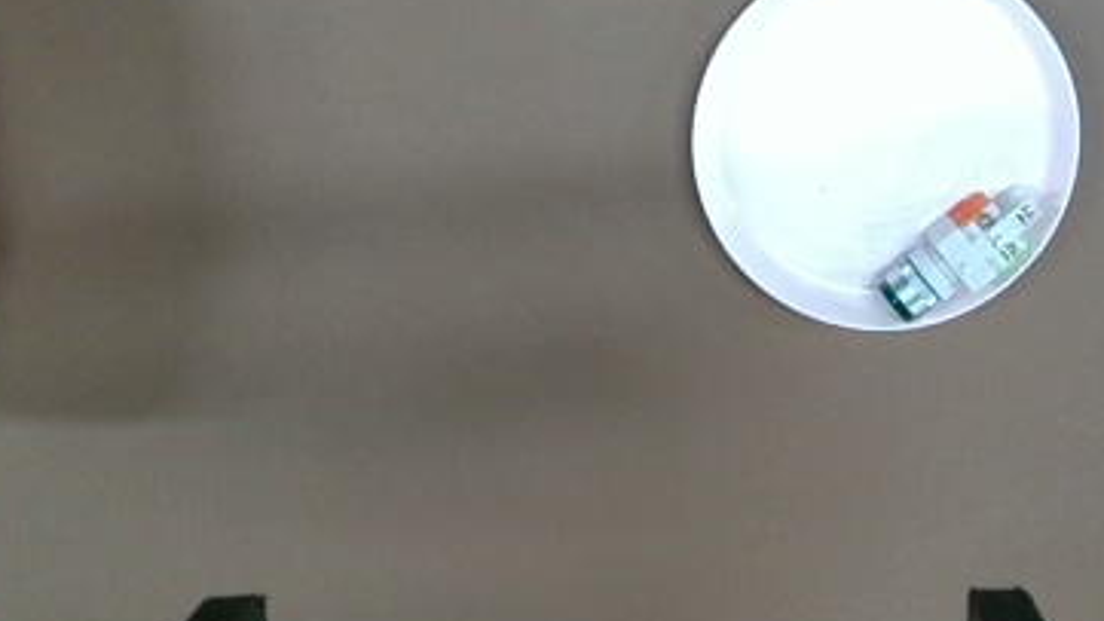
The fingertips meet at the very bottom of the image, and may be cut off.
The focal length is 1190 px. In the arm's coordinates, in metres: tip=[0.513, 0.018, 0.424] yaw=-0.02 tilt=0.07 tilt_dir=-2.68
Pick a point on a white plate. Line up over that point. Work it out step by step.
White plate: at (885, 87)
Going straight down, the gripper lands at: (720, 177)
Offset right in the image ~ 0.079 m
Offset up in the image ~ 0.044 m
Image right, in the arm's axes = (cos(yaw), sin(yaw)) = (cos(-0.02), sin(-0.02)) = (1.000, -0.020)
Image up, in the arm's axes = (-sin(yaw), cos(yaw)) = (0.020, 1.000)
Move = offset right * image right + offset up * image up = 0.079 * (1.000, -0.020) + 0.044 * (0.020, 1.000) = (0.080, 0.042) m
Target = tip + move = (0.513, 0.018) + (0.080, 0.042) = (0.593, 0.060) m
Length of the move = sqrt(0.080**2 + 0.042**2) = 0.090 m
Lined up to begin with (within 0.02 m)? 0.090 >= 0.02, so no
